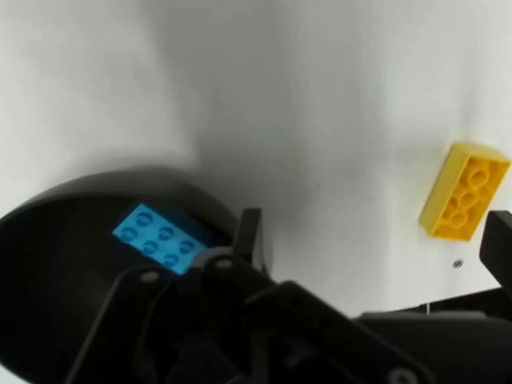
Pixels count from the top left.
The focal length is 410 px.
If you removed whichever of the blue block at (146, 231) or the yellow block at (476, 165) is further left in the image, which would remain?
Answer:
the yellow block
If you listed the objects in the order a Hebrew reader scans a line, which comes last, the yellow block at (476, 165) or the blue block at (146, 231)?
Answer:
the blue block
